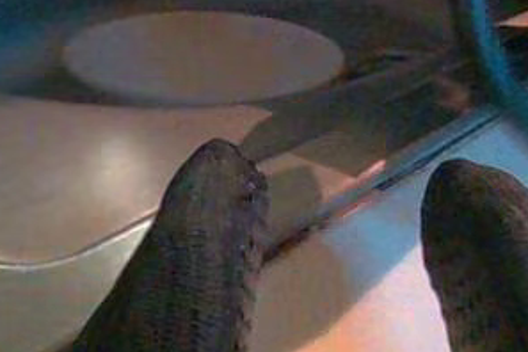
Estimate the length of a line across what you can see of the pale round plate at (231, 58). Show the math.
Real size ≈ 19.0 cm
Opposite edges: (63, 58), (342, 58)
Size in pixels = 342 - 63 = 279 px
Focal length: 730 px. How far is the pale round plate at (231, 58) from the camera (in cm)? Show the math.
Distance = focal length × real size / size in pixels = 730 × 19.0 / 279 = 49.7 cm
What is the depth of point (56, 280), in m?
0.13
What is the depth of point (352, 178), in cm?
15.7
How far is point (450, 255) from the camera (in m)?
0.09
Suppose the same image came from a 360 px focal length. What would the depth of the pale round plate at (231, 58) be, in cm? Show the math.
Distance = focal length × real size / size in pixels = 360 × 19.0 / 279 = 24.5 cm
